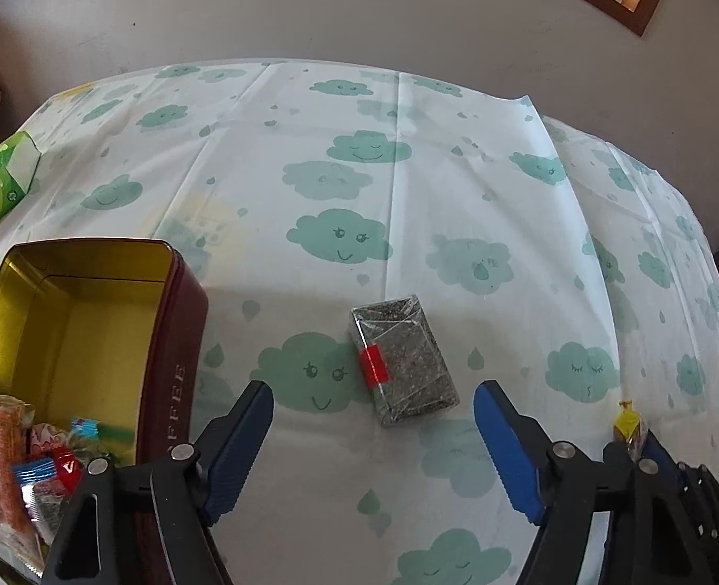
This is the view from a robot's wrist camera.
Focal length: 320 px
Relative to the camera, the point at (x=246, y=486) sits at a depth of 13.7 cm.
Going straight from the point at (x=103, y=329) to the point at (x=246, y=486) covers 13.7 cm.
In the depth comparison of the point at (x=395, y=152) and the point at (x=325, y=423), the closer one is the point at (x=325, y=423).
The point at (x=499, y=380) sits 17.6 cm from the camera.
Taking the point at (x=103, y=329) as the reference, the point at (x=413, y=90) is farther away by 15.9 cm.
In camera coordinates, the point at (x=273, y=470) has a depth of 14.4 cm.
